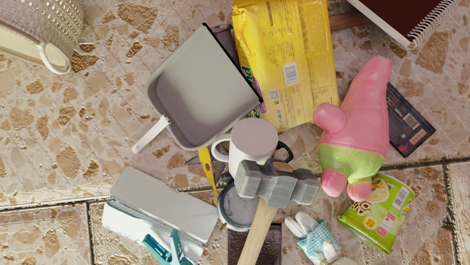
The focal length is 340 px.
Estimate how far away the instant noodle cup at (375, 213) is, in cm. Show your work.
Endpoints: (401, 181), (362, 240)
True size: about 11.9 cm
Apparent size = sqrt((401 - 362)^2 + (240 - 181)^2) = 71 px
Depth = focal length * true size / apparent size = 340 * 11.9 / 71 = 57.0 cm
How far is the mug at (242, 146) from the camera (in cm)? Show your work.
Endpoints: (220, 161), (271, 124)
True size: about 10.4 cm
Apparent size = sqrt((271 - 220)^2 + (161 - 124)^2) = 63 px
Depth = focal length * true size / apparent size = 340 * 10.4 / 63 = 56.1 cm
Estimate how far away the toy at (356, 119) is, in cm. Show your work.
Endpoints: (367, 60), (364, 200)
True size: about 22.4 cm
Apparent size = sqrt((367 - 364)^2 + (200 - 60)^2) = 140 px
Depth = focal length * true size / apparent size = 340 * 22.4 / 140 = 54.4 cm
